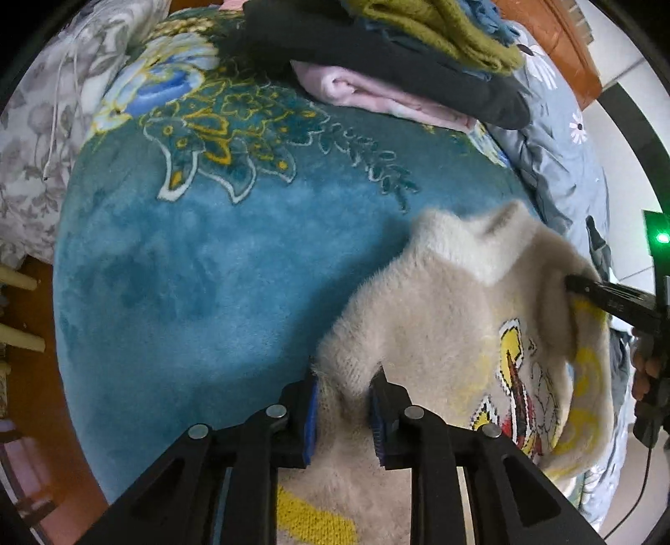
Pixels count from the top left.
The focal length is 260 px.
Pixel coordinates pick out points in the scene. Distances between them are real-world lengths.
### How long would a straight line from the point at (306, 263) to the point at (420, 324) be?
7.1 centimeters or so.

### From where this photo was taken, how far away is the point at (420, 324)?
I'd say 12.0 centimeters.

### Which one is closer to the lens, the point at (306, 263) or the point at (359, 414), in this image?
That would be the point at (359, 414).

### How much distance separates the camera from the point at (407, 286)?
Roughly 12.2 centimeters.

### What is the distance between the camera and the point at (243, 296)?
Around 12.6 centimeters.

